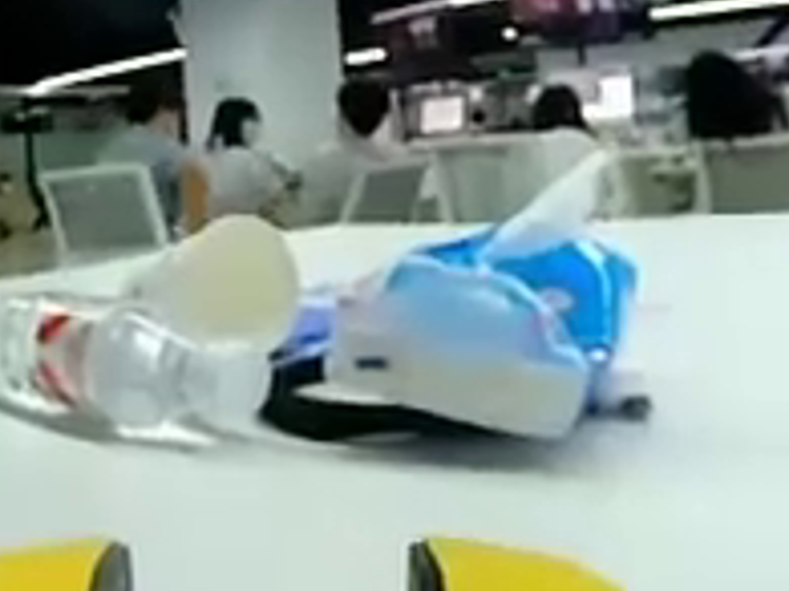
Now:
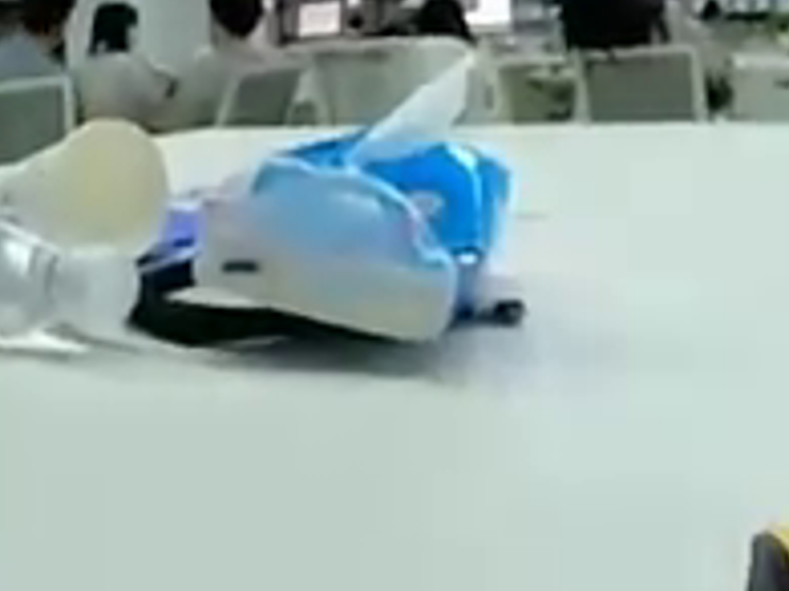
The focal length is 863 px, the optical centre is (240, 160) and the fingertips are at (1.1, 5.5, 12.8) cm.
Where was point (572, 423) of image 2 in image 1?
[697, 516]
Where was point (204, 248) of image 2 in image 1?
[336, 345]
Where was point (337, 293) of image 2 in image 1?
[468, 390]
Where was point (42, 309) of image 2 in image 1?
[172, 401]
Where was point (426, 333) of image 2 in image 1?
[555, 429]
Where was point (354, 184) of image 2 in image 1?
[485, 282]
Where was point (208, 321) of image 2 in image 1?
[338, 417]
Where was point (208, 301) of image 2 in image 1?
[339, 397]
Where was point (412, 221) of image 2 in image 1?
[543, 317]
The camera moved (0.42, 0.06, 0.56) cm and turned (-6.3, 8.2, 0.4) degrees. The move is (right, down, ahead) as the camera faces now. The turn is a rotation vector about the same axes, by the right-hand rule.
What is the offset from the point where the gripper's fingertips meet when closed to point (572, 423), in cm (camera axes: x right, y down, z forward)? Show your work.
Same point in image 1: (697, 516)
Lens distortion: too large to triangulate
Estimated depth ≈ 25.1 cm
Right of the camera ≈ 10.5 cm
Down from the camera ≈ 8.3 cm
From the fingertips = (right, down, depth) - fingertips = (10.5, 8.3, 25.1) - (1.1, 5.5, 12.8) = (9.4, 2.8, 12.3) cm
Is that point where the fingertips would close? no
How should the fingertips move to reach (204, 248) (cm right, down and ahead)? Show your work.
Same point in image 1: (336, 345)
Lens distortion: small
With the camera's turn undone = (336, 345) rotated by (6.3, -8.2, -0.4) degrees = (212, 247)
Disparity in x = 212 - 204 = 8 px, too small to triangulate
Estimated depth ≈ 33.2 cm
Right of the camera = (x - centre x) · depth / focal length = (204 - 240) · 33.2 / 863 = -1.4 cm
Down from the camera = (y - centre y) · depth / focal length = (248 - 160) · 33.2 / 863 = 3.4 cm
From the fingertips = (right, down, depth) - fingertips = (-1.4, 3.4, 33.2) - (1.1, 5.5, 12.8) = (-2.5, -2.1, 20.4) cm
Is that point where the fingertips would close? no
